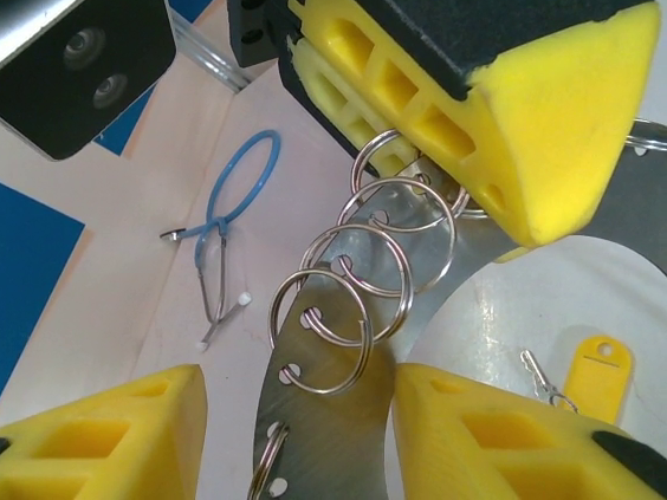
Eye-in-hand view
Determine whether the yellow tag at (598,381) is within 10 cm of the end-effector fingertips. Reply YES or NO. NO.
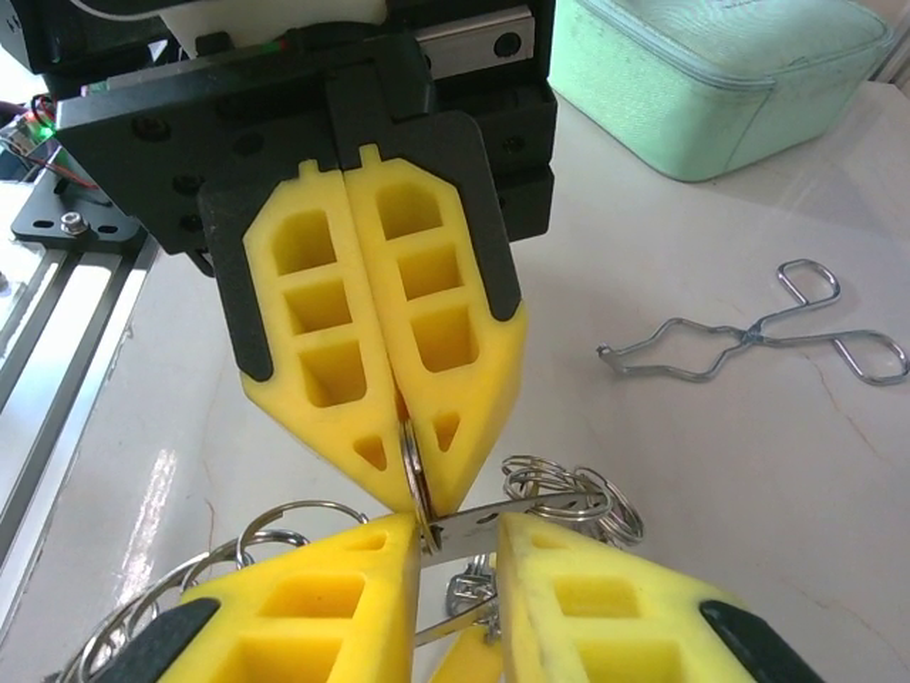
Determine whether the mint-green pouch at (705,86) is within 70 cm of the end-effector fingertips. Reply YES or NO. YES.
